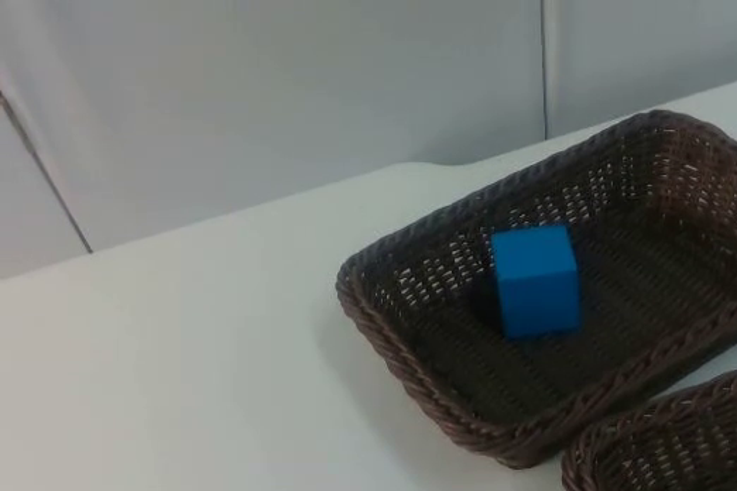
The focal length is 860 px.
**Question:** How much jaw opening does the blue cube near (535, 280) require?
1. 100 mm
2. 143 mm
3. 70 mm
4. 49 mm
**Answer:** 4.

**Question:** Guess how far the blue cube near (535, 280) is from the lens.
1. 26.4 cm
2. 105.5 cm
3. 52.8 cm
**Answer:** 3.

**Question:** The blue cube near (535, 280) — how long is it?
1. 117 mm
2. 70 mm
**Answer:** 2.

